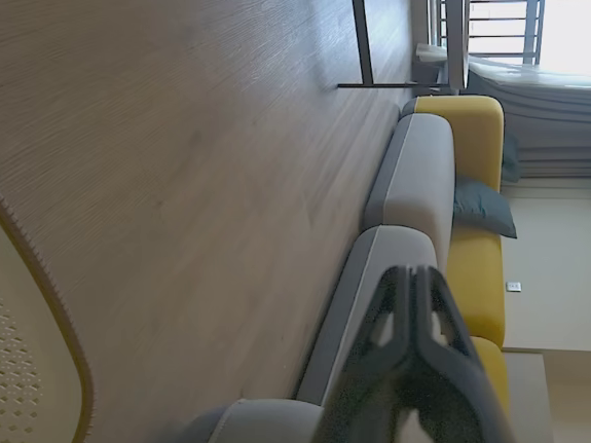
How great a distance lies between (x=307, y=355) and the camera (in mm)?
1526

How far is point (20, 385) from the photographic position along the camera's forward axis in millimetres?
526

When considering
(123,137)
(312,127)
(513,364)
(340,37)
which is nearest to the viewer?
(123,137)

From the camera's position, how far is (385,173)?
2.276 m

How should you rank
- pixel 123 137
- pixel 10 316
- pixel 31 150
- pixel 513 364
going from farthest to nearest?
pixel 513 364
pixel 123 137
pixel 31 150
pixel 10 316

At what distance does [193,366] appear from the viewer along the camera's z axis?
969 mm

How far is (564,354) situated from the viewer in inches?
92.02

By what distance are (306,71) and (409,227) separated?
0.827 metres

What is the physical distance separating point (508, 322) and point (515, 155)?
149.9 cm

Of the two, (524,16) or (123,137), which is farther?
(524,16)

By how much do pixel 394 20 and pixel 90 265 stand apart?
244.9 cm

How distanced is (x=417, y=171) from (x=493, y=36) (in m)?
2.012

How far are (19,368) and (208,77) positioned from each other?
632 millimetres

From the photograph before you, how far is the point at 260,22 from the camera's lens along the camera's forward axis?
1201 mm

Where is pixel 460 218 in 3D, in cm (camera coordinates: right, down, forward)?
(91.5, -1.9, 271.8)

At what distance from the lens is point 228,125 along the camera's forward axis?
3.531ft

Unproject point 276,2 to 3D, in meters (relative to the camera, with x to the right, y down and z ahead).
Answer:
(-0.044, -0.544, 1.285)

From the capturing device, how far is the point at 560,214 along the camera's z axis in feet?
10.769

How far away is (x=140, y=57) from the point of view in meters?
0.829

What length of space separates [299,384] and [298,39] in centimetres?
96.5

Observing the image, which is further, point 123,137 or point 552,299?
point 552,299

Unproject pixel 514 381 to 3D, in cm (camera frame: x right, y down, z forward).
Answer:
(101.9, 77.1, 222.9)

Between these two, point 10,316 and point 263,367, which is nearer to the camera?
point 10,316
